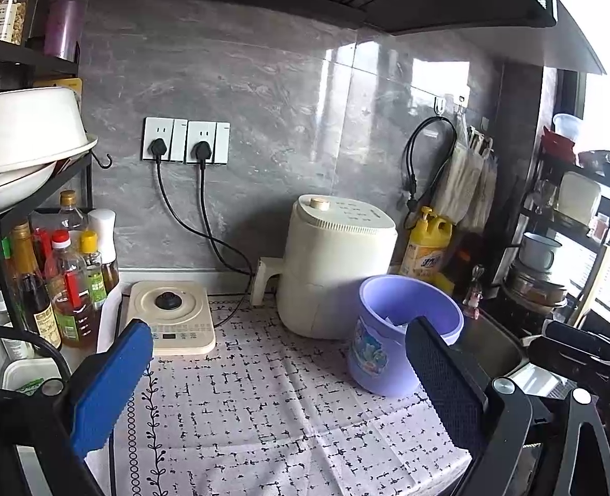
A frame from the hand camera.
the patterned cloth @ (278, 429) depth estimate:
43.0 cm
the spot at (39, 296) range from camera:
37.9 cm
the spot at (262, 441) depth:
40.2 cm
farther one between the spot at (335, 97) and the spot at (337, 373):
the spot at (335, 97)
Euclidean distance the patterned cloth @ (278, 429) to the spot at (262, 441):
3.5 cm
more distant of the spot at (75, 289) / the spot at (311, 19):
the spot at (311, 19)
